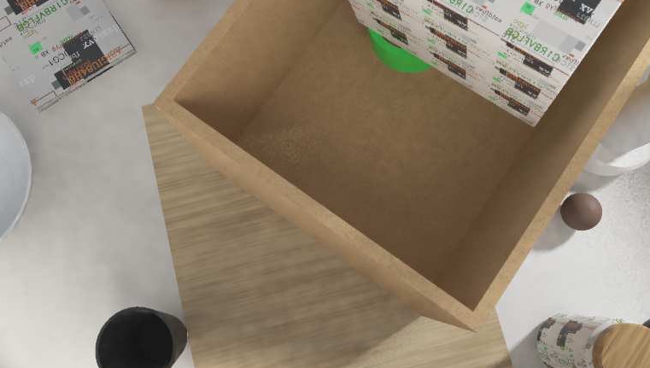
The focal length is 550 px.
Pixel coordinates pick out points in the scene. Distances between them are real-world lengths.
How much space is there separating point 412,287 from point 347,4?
1.333 ft

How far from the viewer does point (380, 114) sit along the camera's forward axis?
65.3 centimetres

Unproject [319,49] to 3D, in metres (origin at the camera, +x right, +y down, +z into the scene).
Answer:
(-0.007, -0.164, 0.667)

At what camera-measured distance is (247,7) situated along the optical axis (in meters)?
0.443

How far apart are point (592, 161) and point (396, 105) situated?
0.751 ft

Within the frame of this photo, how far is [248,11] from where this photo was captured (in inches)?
17.70

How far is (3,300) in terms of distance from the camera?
24.18 inches

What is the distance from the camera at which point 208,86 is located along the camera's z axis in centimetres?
47.3

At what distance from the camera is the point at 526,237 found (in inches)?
16.17

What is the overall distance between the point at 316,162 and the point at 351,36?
16.3 cm

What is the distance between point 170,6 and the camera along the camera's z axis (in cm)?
68.0

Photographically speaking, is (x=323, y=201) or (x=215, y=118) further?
(x=323, y=201)

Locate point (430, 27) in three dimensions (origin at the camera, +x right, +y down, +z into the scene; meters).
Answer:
(0.082, -0.122, 0.429)

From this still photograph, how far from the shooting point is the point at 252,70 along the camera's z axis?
1.785ft

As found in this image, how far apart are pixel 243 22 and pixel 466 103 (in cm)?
31.4

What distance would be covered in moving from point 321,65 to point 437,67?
0.178 metres

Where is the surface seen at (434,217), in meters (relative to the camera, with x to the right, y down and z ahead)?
(0.126, 0.038, 0.631)

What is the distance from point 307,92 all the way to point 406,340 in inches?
12.14

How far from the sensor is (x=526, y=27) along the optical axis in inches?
13.84
